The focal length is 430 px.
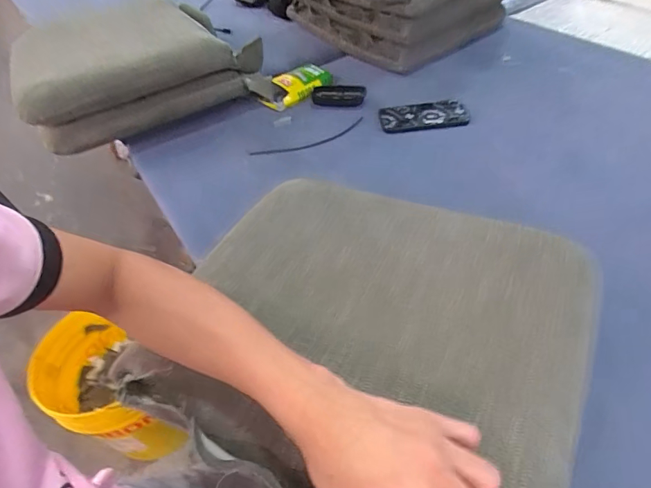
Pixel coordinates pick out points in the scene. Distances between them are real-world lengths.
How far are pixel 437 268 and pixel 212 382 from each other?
0.267 m

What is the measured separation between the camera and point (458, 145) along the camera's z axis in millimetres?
762

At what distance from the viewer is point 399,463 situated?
28.1cm

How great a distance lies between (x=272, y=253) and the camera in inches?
20.51

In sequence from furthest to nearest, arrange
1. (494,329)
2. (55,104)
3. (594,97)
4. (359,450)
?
(594,97)
(55,104)
(494,329)
(359,450)

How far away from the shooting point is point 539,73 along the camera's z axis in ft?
2.867

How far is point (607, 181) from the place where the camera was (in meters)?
0.662

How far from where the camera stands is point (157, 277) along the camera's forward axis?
15.30 inches

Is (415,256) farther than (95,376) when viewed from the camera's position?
No

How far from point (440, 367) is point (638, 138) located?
609 millimetres

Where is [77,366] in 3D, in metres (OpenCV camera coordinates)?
(-0.635, 0.315, 1.085)

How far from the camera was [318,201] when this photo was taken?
58.5 cm

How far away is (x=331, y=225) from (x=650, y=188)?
1.619ft

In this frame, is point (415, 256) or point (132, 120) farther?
point (132, 120)

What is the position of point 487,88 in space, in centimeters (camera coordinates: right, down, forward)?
(32.5, -31.3, 86.4)

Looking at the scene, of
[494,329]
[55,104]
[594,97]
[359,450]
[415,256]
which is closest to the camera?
[359,450]

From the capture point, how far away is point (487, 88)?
2.835 ft

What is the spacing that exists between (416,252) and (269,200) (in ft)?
0.717

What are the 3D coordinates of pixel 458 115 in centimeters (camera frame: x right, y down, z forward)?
(24.3, -23.3, 78.2)

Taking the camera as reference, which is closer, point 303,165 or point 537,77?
point 303,165

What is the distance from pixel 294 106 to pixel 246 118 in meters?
0.100

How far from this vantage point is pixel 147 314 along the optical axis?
1.232 feet

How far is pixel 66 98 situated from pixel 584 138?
2.896ft
